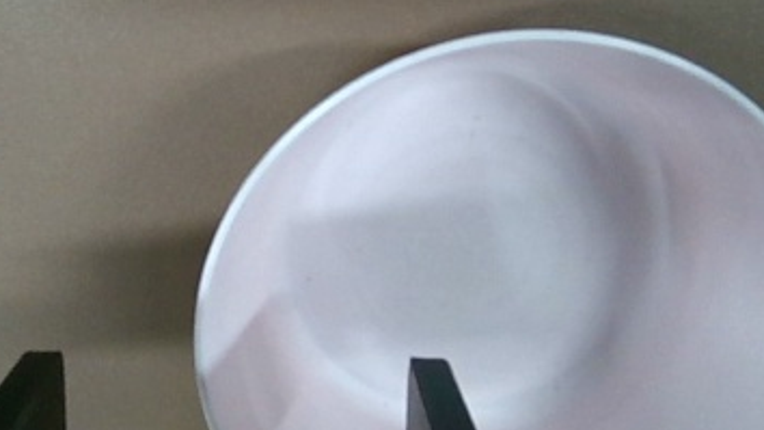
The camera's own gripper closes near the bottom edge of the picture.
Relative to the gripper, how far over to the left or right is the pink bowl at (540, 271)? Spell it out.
Right three inches
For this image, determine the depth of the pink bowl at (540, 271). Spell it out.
Eight inches
